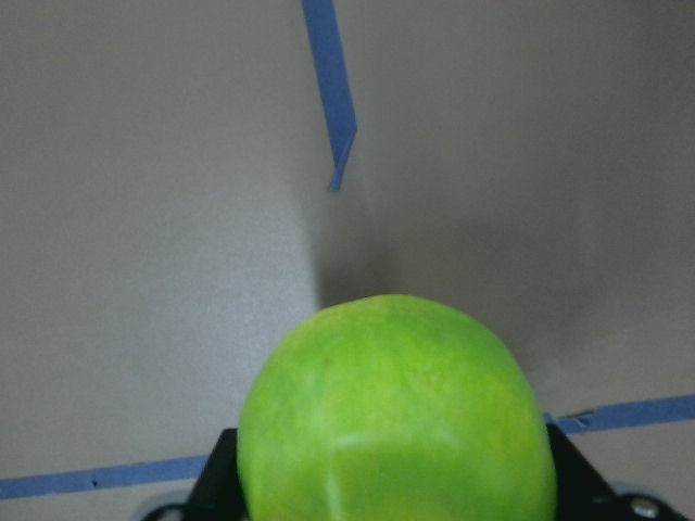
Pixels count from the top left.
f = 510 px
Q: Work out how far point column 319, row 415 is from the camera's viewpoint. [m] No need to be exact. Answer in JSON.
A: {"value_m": 0.12}
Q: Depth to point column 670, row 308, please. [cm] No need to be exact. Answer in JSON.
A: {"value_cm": 17}
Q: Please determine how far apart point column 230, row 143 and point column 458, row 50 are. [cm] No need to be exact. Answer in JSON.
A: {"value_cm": 8}
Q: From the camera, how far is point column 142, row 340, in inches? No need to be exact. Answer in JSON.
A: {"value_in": 8}
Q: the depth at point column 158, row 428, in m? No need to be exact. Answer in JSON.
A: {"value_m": 0.21}
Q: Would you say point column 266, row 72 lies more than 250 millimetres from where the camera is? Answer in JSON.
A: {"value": false}
